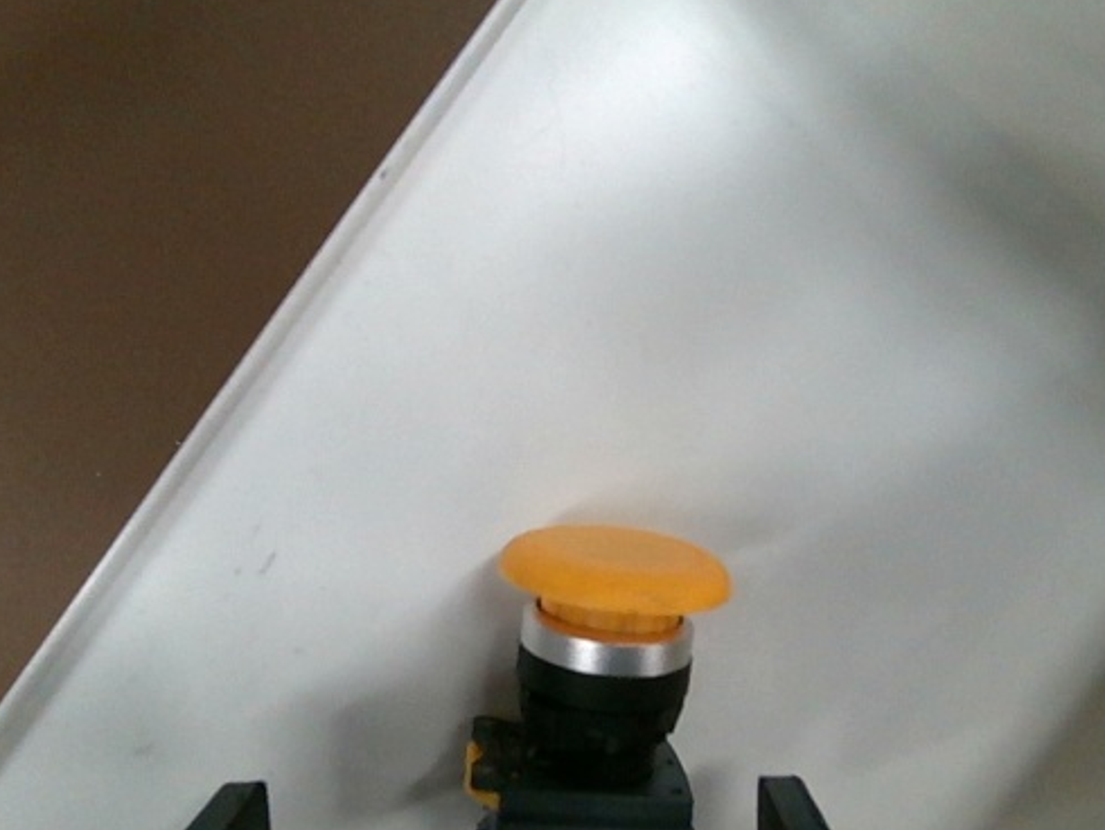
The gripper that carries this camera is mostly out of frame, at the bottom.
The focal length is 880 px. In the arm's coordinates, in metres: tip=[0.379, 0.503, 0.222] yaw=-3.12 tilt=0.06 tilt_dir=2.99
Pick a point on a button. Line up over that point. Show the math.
Button: pixel (598, 767)
Going straight down, the gripper lands at: (513, 797)
Error right in the picture ≈ 0.014 m
Error up in the picture ≈ 0.016 m
Picture right, in the arm's axes = (cos(yaw), sin(yaw)) = (cos(-3.12), sin(-3.12)) = (-1.000, -0.022)
Picture up, in the arm's axes = (-sin(yaw), cos(yaw)) = (0.022, -1.000)
Move = error right · picture right + error up · picture up = 0.014 · (-1.000, -0.022) + 0.016 · (0.022, -1.000) = (-0.014, -0.016) m
Target = tip + move = (0.379, 0.503) + (-0.014, -0.016) = (0.365, 0.487) m
Length of the move = √((-0.014)² + (-0.016)²) = 0.021 m
Lined up before the move (within 0.02 m)? 0.021 ≥ 0.02, so no
